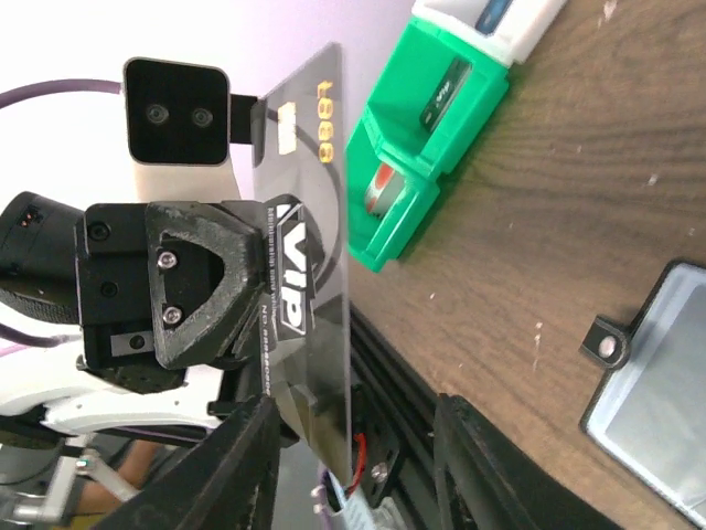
Checking: how far is the spot at pixel 468,52 from my camera right now, in millimeters? -> Approx. 383 mm.
Checking: how far is the grey credit card located at 314,221 from my camera right now, in millimeters? -> Approx. 95 mm.
Checking: how far is the spot at pixel 637,322 from my camera right now, in millimeters? -> Approx. 220 mm.
